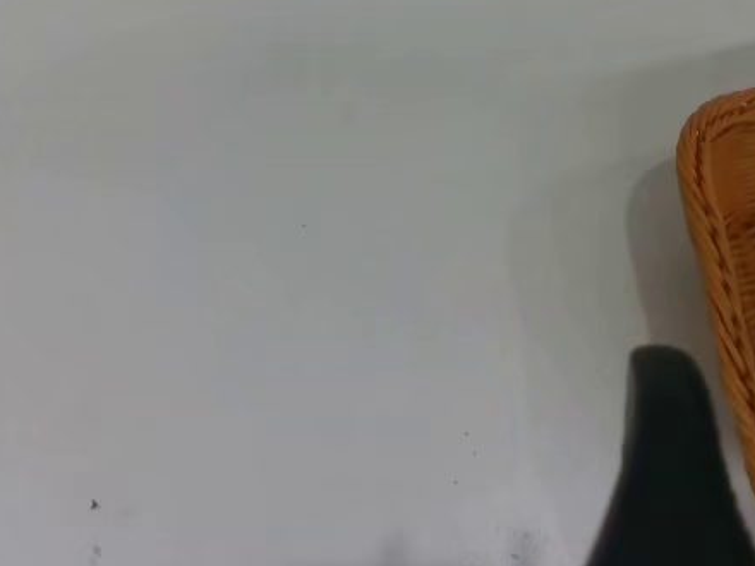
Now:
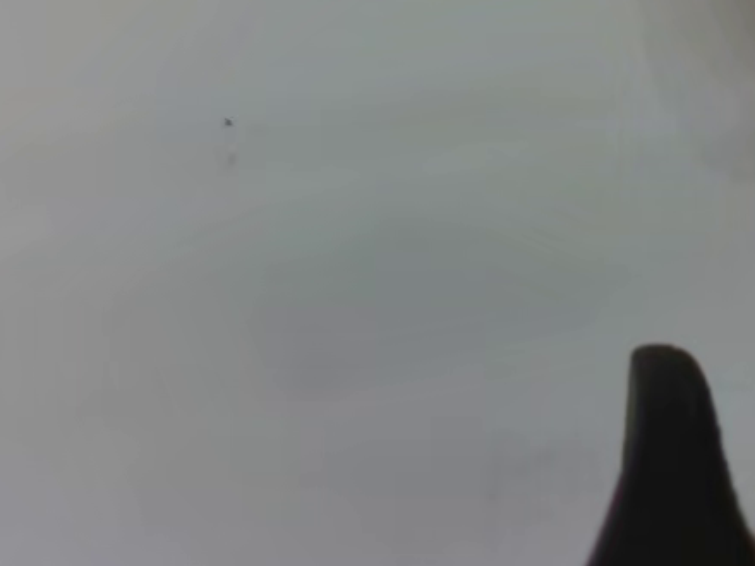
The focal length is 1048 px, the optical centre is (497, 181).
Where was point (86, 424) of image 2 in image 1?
out of view
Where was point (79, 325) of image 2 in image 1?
out of view
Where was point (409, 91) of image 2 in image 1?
[283, 471]
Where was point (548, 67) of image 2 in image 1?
[427, 444]
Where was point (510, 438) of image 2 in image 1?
out of view
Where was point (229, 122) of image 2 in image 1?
[94, 503]
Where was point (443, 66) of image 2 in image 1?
[320, 439]
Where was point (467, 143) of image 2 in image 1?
[339, 537]
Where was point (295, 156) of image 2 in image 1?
[161, 551]
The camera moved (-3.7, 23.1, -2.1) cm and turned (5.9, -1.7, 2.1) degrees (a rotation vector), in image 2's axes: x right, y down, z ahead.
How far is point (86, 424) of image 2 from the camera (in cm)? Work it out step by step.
Match in image 1: out of view, so can't triangulate
Depth ≈ 42.3 cm
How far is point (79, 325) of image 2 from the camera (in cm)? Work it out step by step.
Match in image 1: out of view, so can't triangulate
Depth ≈ 44.3 cm
